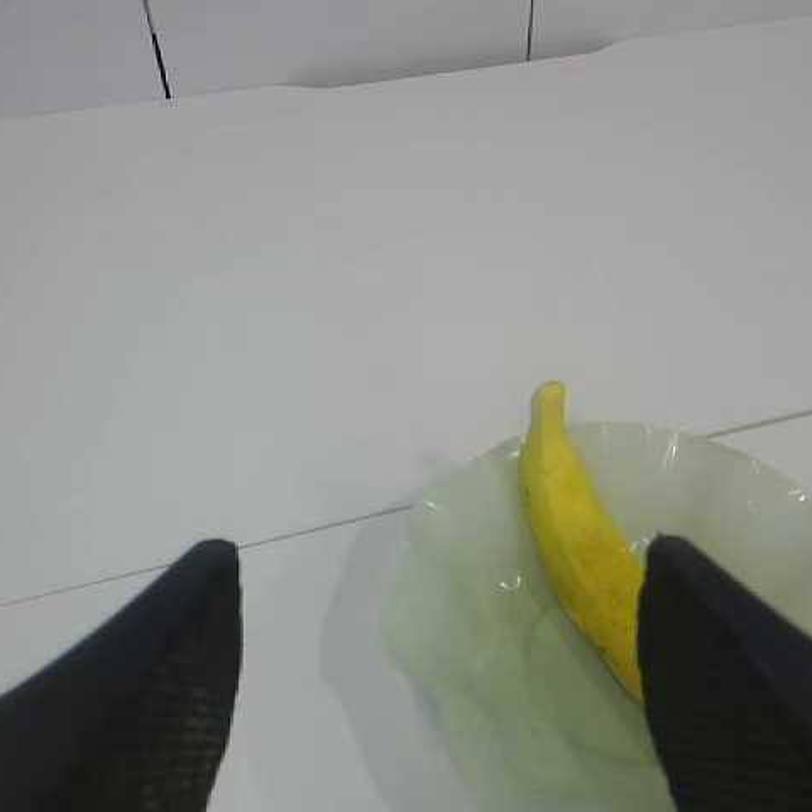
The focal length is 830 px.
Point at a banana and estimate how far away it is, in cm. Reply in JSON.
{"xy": [584, 548], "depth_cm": 39.6}
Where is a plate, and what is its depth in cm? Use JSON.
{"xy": [795, 542], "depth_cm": 39.5}
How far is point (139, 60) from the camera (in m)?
0.85
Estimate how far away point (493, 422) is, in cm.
51.8
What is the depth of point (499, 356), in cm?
56.6
